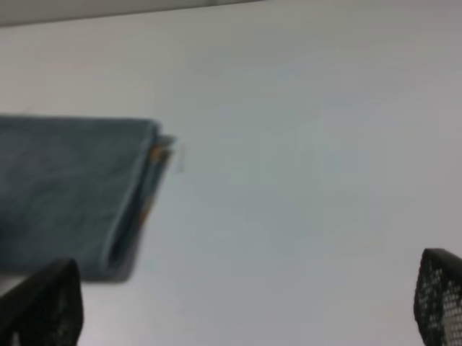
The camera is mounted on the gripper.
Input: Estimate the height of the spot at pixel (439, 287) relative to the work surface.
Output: ~26 cm.
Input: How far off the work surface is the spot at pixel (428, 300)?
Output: ~26 cm.
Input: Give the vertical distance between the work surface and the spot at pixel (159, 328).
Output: ~0 cm.
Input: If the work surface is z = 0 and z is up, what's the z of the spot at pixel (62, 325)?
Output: ~27 cm.
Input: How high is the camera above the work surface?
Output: ~37 cm.
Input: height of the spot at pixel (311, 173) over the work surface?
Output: ~0 cm.
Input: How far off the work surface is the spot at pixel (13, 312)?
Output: ~29 cm.
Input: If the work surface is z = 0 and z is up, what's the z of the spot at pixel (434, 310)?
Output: ~26 cm.
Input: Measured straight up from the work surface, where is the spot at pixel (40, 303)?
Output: ~28 cm.
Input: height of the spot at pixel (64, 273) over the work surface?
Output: ~28 cm.
